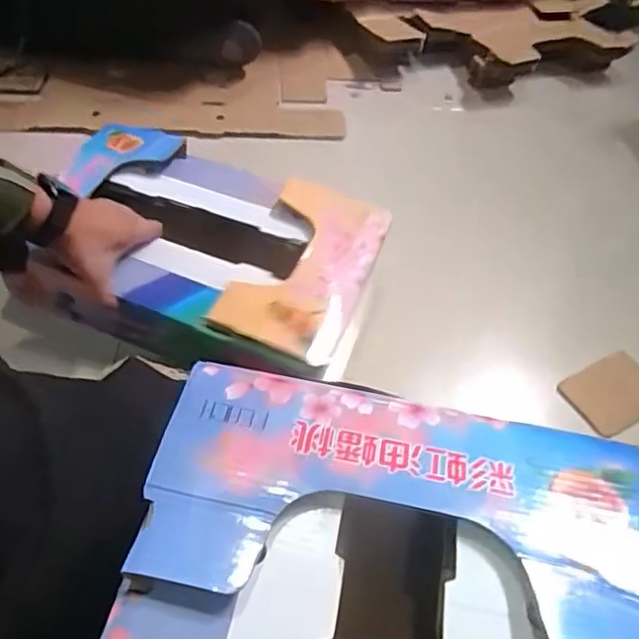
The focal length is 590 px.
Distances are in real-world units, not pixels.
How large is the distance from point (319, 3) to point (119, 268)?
704 millimetres

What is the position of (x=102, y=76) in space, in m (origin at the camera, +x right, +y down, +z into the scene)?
(-0.377, -0.415, 1.004)

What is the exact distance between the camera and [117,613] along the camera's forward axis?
0.255 meters

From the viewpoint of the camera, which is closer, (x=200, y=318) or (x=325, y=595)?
(x=325, y=595)

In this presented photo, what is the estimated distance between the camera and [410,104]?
1.045 meters

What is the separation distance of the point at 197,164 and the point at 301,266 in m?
0.216

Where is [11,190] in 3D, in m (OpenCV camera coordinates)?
(-0.278, -0.115, 0.514)

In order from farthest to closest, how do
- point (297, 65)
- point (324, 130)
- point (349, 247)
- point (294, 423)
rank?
point (297, 65) → point (324, 130) → point (349, 247) → point (294, 423)

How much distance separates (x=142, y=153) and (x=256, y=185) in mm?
154

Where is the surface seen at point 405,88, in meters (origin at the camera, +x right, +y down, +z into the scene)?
(0.143, -0.400, 1.065)

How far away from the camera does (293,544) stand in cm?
28.0

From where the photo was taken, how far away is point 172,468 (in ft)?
0.950

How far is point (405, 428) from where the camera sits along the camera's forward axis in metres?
0.323

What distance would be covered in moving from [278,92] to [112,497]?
81.5 centimetres

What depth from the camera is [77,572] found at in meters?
0.347

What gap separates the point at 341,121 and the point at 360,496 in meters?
0.811

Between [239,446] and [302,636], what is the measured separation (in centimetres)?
9.4

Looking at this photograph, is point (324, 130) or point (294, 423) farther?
point (324, 130)

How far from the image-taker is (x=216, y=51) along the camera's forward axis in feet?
3.443

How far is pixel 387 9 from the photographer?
112.7 cm

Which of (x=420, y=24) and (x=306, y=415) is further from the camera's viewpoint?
(x=420, y=24)

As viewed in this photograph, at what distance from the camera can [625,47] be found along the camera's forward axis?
1.140 m

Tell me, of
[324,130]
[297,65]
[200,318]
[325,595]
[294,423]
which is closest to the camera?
[325,595]
